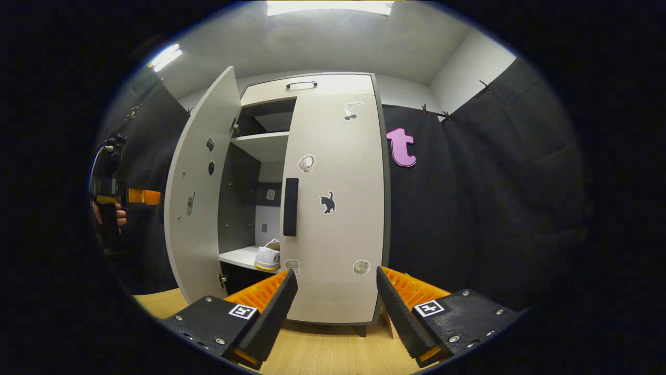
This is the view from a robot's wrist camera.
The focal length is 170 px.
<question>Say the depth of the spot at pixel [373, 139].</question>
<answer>0.437 metres or so.</answer>
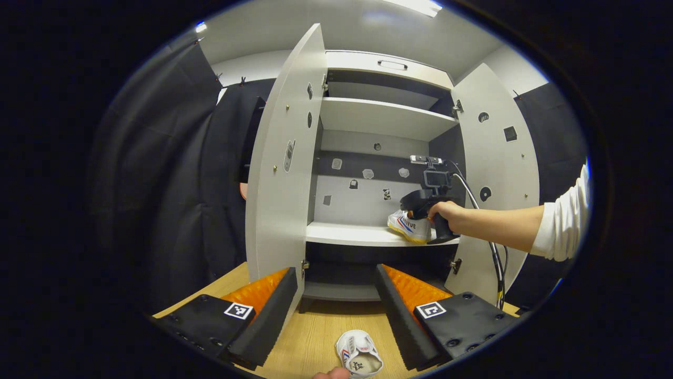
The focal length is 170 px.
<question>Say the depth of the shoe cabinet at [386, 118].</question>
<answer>0.534 metres or so.</answer>
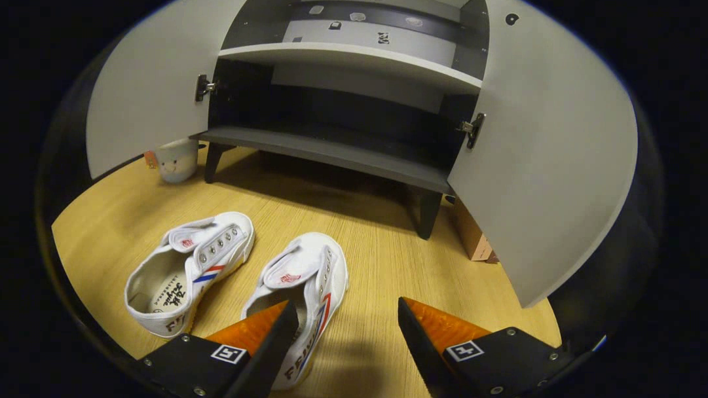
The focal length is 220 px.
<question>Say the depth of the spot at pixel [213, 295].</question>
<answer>0.182 metres or so.</answer>
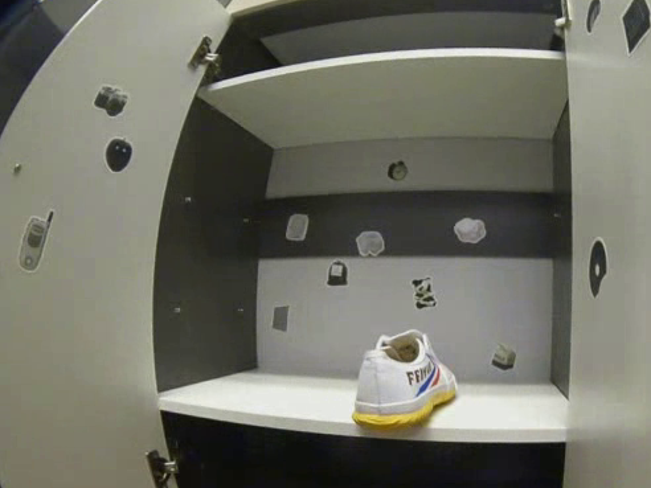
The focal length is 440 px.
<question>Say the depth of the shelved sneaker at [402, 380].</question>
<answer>0.342 metres or so.</answer>
